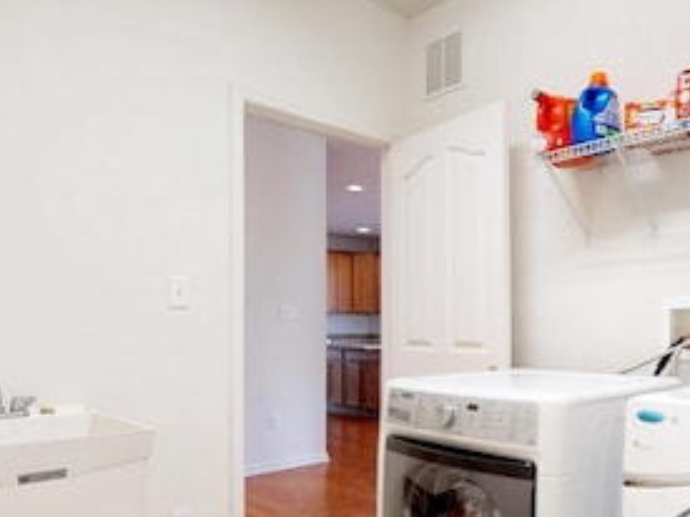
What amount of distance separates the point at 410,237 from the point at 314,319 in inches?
83.1

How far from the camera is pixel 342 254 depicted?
330 inches

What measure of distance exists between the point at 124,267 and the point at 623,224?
173 cm

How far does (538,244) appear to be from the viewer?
7.63 feet

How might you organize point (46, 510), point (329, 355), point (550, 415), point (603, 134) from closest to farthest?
1. point (550, 415)
2. point (46, 510)
3. point (603, 134)
4. point (329, 355)

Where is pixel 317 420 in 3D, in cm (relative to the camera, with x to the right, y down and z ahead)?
(-17, 125, 460)

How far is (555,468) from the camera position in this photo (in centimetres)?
118

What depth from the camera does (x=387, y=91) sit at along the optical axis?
295 cm

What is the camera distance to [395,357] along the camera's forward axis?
8.98ft

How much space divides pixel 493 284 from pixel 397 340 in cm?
63

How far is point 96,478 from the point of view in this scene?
158cm

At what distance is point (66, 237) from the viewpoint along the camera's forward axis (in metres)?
2.11

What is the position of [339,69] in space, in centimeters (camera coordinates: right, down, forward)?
(2, -81, 279)

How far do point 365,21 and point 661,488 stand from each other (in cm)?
249

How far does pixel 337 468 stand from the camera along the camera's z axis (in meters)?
4.36

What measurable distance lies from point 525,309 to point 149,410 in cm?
144

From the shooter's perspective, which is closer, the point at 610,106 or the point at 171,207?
the point at 610,106

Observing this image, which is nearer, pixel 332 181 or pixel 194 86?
pixel 194 86

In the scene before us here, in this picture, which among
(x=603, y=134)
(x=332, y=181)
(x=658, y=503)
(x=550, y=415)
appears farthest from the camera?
(x=332, y=181)

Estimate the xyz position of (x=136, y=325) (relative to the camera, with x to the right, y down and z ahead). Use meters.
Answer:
(-0.67, 0.24, 2.20)

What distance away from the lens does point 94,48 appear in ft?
7.29

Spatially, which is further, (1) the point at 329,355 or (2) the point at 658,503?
(1) the point at 329,355

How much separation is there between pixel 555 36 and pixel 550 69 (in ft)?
0.41
